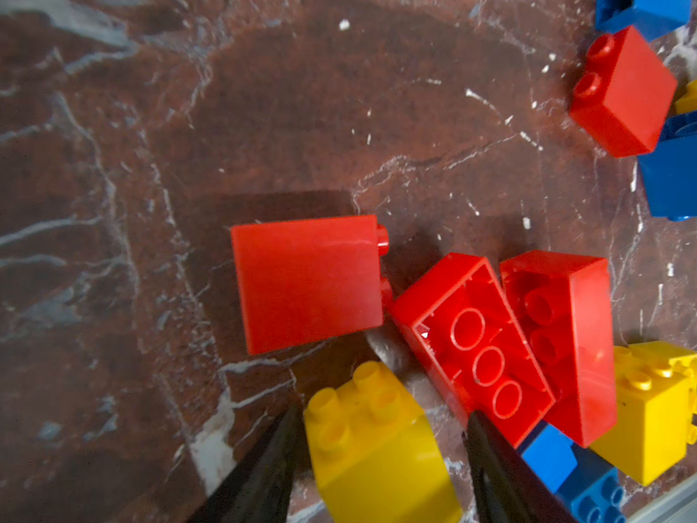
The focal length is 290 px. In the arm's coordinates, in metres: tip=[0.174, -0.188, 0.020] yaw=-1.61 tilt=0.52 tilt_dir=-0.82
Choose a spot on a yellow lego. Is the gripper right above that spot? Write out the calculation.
Yellow lego: at (381, 476)
Where the gripper would land: (379, 430)
Error right in the image ≈ -0.007 m
Error up in the image ≈ 0.001 m
Image right, in the arm's axes = (cos(yaw), sin(yaw)) = (cos(-1.61), sin(-1.61)) = (-0.039, -0.999)
Image up, in the arm's axes = (-sin(yaw), cos(yaw)) = (0.999, -0.039)
Move = error right × image right + error up × image up = -0.007 × (-0.039, -0.999) + 0.001 × (0.999, -0.039) = (0.001, 0.007) m
Goal = tip + move = (0.174, -0.188) + (0.001, 0.007) = (0.175, -0.181) m
Distance to move = √(0.001² + 0.007²) = 0.007 m
Lined up (within 0.02 m)? 0.007 < 0.02, so yes
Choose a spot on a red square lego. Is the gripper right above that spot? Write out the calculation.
Red square lego: at (625, 88)
Where the gripper would land: (379, 430)
Error right in the image ≈ 0.106 m
Error up in the image ≈ 0.112 m
Image right, in the arm's axes = (cos(yaw), sin(yaw)) = (cos(-1.61), sin(-1.61)) = (-0.039, -0.999)
Image up, in the arm's axes = (-sin(yaw), cos(yaw)) = (0.999, -0.039)
Move = error right × image right + error up × image up = 0.106 × (-0.039, -0.999) + 0.112 × (0.999, -0.039) = (0.108, -0.110) m
Goal = tip + move = (0.174, -0.188) + (0.108, -0.110) = (0.282, -0.298) m
Distance to move = √(0.108² + (-0.110)²) = 0.154 m
Lined up (within 0.02 m)? 0.154 ≥ 0.02, so no
